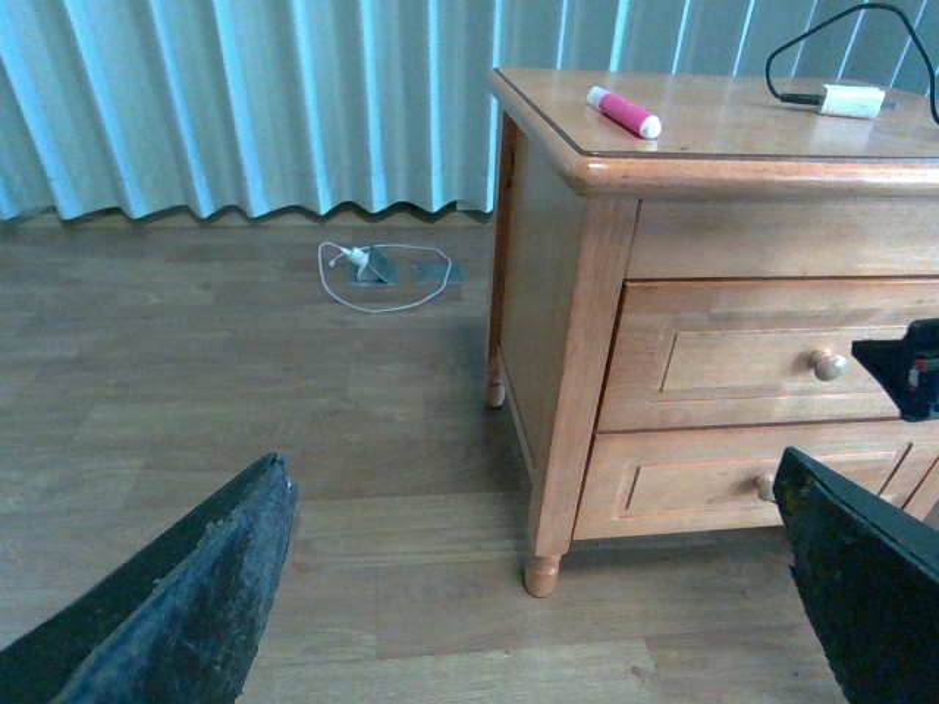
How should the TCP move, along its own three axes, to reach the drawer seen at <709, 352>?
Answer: Right: 19.1 centimetres / down: 16.7 centimetres / forward: 34.3 centimetres
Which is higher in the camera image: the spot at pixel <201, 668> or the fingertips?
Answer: The fingertips
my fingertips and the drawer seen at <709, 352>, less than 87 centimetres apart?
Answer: Yep
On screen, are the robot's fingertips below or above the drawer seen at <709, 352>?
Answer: Below
